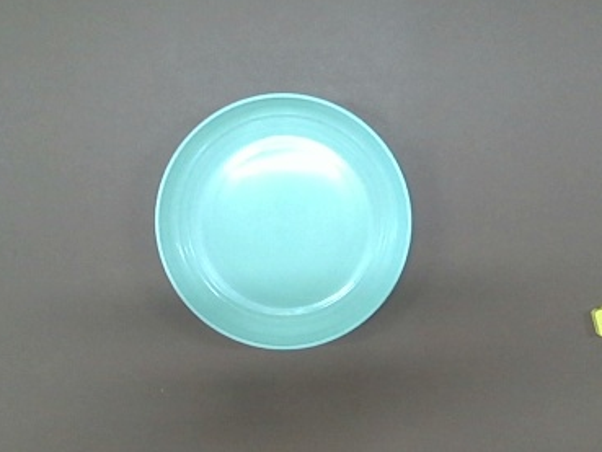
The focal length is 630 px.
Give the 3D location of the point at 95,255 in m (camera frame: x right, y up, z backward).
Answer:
(-0.168, -0.024, -0.517)

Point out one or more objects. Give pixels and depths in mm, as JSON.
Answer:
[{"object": "green plate", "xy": [284, 219], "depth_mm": 507}]

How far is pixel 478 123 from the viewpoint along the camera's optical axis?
50.8 centimetres

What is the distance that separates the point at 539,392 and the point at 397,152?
23.3 cm

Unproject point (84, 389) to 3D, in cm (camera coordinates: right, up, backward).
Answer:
(-18.2, -13.7, -52.3)

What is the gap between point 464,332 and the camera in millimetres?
518

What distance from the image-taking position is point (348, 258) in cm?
50.8

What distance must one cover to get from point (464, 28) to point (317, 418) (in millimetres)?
337

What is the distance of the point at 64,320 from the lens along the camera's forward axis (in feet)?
1.707

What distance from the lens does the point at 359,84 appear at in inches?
19.97

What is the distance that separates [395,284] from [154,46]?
0.270 m

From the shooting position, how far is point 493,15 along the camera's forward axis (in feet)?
1.651

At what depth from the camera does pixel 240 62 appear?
50.7 cm

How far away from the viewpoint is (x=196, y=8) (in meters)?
0.505

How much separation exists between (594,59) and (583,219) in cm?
12.7
